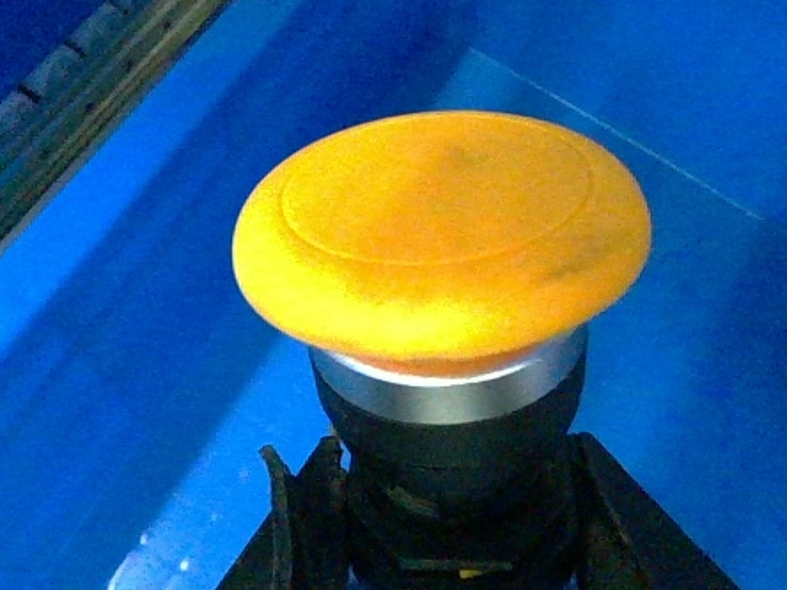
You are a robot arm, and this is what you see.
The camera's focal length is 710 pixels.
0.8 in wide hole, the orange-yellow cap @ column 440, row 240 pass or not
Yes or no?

No

